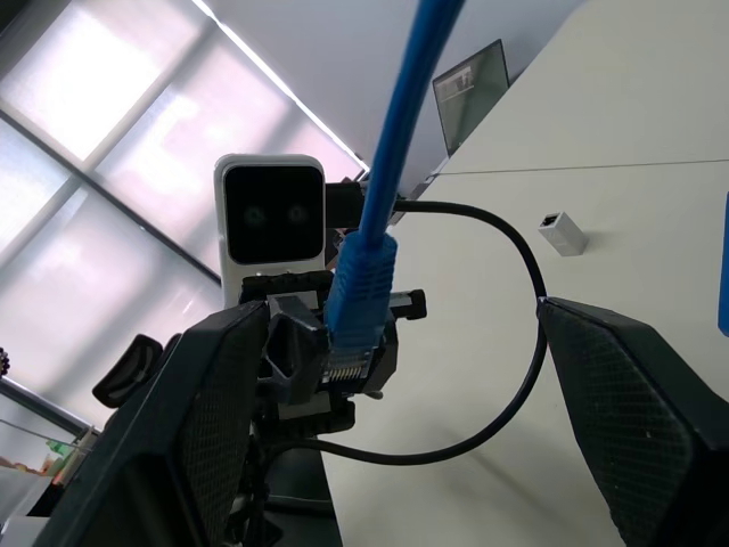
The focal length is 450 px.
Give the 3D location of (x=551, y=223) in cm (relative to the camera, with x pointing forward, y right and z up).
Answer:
(35.3, 15.2, 3.9)

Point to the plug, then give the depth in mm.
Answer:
(350, 354), 122 mm

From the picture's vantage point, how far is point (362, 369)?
5.60 inches

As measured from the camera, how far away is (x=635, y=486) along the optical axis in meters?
0.069

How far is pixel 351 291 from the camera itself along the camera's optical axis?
0.104 metres

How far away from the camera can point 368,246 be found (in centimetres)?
9.7

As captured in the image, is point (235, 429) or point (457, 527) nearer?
point (235, 429)

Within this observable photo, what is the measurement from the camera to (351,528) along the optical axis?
0.347 m

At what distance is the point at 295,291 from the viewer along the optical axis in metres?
0.187

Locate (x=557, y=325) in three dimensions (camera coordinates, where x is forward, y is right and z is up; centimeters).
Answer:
(9.5, 4.2, -1.1)

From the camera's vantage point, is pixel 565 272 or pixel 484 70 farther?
pixel 484 70

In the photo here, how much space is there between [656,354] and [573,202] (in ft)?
1.169

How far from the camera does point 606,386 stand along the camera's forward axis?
76mm

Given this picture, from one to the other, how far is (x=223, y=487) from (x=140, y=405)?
0.021 meters

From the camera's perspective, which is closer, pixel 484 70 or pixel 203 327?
pixel 203 327

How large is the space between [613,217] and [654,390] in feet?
1.046

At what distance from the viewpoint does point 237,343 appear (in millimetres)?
81

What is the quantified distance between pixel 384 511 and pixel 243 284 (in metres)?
0.234
